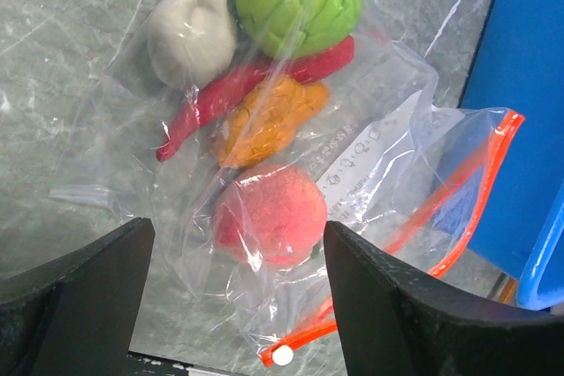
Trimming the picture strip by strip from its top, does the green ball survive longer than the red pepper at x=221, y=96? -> no
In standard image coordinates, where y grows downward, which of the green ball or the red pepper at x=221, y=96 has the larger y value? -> the red pepper
